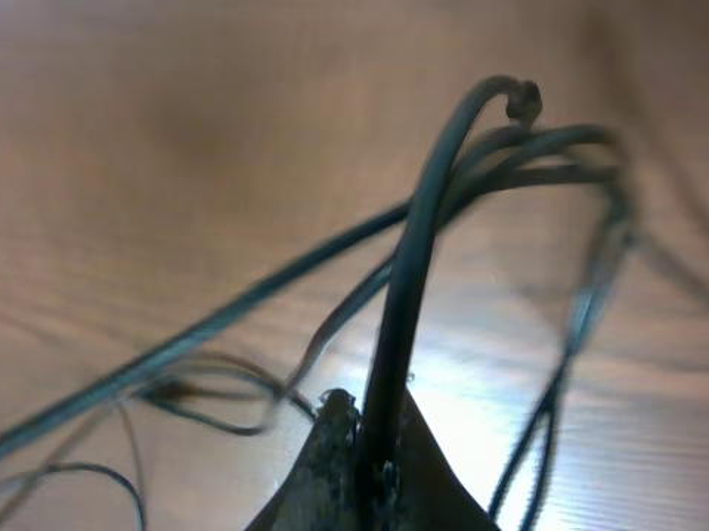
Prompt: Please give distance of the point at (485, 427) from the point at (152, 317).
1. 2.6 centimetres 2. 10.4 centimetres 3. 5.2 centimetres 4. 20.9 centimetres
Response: 4.

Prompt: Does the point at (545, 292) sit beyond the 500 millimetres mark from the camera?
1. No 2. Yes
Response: 1.

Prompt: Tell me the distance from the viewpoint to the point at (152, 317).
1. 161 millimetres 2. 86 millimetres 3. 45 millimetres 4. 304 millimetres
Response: 4.

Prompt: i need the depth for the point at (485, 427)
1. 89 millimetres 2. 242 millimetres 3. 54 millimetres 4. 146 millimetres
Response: 2.

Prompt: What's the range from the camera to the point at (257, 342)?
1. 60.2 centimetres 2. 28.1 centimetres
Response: 2.

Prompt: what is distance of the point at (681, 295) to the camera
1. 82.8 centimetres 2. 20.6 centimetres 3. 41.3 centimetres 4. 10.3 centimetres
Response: 2.

